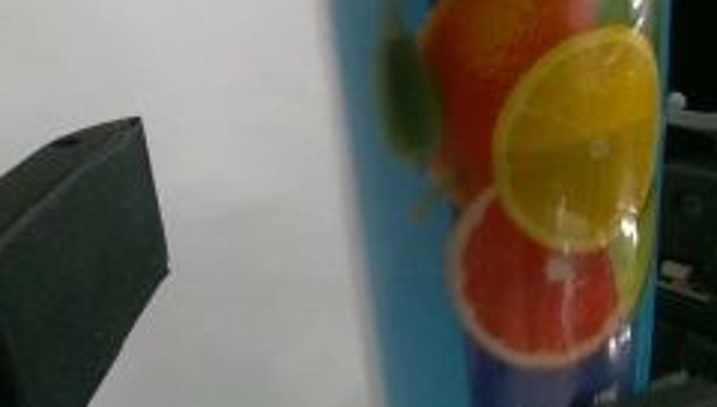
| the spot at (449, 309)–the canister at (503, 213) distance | 1.8 centimeters. |
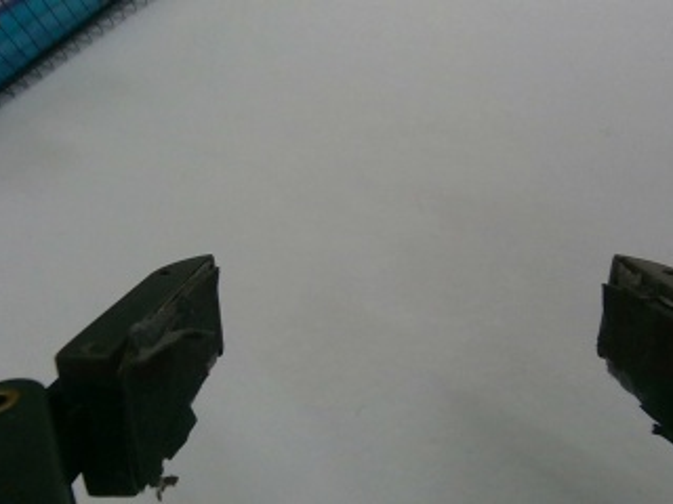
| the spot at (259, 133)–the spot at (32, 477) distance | 23.8 centimeters. |
